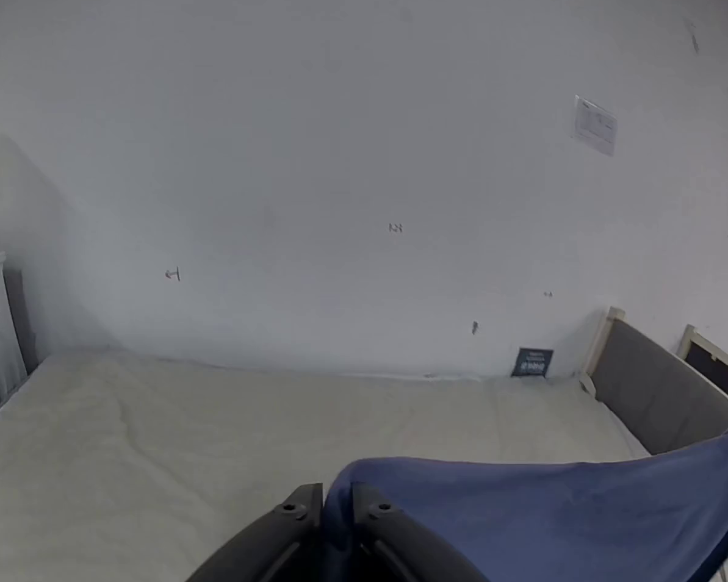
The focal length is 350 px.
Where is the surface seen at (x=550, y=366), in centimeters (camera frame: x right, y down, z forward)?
(76.3, 28.6, 126.8)

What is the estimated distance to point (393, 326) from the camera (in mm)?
1102

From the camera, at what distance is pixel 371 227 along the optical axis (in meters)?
0.997

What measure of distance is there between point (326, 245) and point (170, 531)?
806 mm

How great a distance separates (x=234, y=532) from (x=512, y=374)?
111.4 centimetres

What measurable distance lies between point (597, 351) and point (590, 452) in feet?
1.728

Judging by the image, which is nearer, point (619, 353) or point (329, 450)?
point (329, 450)

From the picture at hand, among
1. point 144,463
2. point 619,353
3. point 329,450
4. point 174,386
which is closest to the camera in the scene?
point 144,463

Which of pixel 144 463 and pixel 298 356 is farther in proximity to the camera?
pixel 298 356

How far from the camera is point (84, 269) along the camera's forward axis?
2.890 feet

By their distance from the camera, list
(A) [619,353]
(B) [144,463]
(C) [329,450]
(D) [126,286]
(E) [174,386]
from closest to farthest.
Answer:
(B) [144,463]
(C) [329,450]
(E) [174,386]
(D) [126,286]
(A) [619,353]

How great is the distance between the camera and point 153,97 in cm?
77.5

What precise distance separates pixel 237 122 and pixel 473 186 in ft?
2.282

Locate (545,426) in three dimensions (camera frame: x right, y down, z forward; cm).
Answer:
(57.1, 39.8, 92.9)

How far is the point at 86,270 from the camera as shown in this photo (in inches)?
34.78

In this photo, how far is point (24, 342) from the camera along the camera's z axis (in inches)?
35.04

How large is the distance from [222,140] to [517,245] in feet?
3.107

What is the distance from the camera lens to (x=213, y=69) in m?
0.786

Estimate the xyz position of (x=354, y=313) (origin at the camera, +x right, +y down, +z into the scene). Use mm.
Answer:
(-30, 68, 1068)

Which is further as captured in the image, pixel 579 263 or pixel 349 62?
pixel 579 263

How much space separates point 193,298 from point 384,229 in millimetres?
608

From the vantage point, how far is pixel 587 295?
118.8 cm

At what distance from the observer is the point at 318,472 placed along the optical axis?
646 mm
